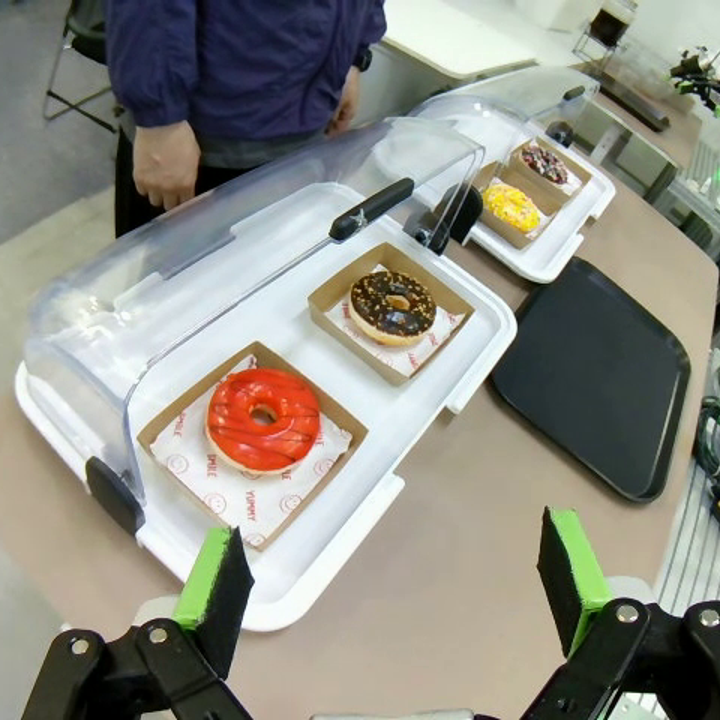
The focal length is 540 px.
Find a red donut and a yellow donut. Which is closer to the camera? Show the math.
Red donut: at (264, 411), depth ≈ 44.3 cm
Yellow donut: at (504, 201), depth ≈ 73.8 cm
Comparison: 44.3 < 73.8
Answer: red donut
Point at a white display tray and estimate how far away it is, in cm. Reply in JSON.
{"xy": [297, 566], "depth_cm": 40.1}
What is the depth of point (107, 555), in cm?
36.9
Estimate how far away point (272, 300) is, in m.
0.542
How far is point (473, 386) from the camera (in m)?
0.539
